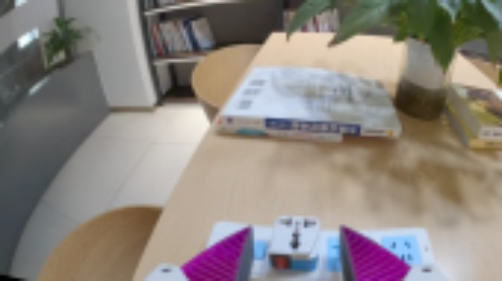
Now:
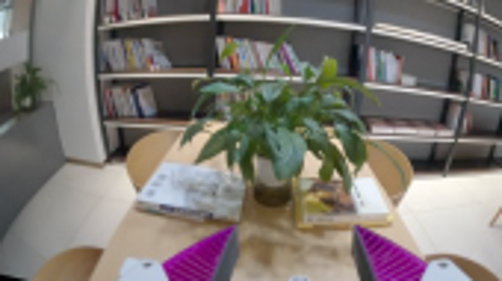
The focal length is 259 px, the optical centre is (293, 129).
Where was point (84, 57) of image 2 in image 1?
out of view
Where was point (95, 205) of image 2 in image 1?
[146, 152]
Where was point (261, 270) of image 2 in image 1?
[454, 211]
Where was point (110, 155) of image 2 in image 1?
[162, 97]
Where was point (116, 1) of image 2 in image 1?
out of view
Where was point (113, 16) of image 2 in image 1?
out of view
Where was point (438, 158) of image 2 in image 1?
out of view
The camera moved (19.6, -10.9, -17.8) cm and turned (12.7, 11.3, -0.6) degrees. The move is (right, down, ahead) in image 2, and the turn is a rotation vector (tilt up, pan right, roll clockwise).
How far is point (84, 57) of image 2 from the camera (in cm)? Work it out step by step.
Match in image 1: out of view, so can't triangulate
Estimated depth ≈ 148.9 cm
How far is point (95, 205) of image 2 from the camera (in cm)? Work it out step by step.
Match in image 1: (146, 152)
Lens distortion: too large to triangulate
Estimated depth ≈ 141.7 cm
